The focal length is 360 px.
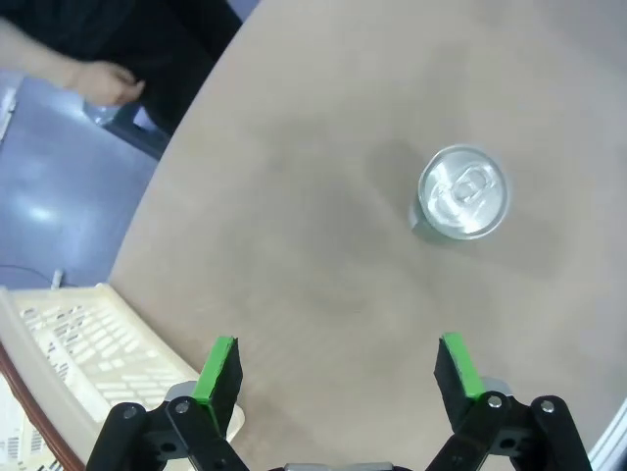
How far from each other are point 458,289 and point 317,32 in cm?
30.9

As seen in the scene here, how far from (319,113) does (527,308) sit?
27.8 cm

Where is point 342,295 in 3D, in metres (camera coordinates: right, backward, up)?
(0.028, -0.330, -0.050)

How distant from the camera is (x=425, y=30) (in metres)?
0.320

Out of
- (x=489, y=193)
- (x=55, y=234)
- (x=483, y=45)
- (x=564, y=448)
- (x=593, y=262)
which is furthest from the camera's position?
(x=55, y=234)

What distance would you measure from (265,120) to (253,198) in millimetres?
85

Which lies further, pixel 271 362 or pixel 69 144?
pixel 69 144

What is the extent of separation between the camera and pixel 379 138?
0.328 metres

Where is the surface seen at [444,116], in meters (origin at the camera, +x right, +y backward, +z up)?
(0.127, -0.312, 0.121)

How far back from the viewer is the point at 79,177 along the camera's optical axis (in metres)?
1.601

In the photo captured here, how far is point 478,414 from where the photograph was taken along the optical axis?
0.274 feet

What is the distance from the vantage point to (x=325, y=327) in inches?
13.07

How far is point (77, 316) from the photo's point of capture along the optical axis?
1.028 feet

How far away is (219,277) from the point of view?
0.364 meters

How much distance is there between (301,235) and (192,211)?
13.0 cm

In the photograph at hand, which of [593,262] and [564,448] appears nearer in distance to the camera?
[564,448]

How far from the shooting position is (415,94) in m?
0.321

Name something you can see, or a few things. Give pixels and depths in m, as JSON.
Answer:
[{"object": "green can", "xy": [460, 192], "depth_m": 0.184}]
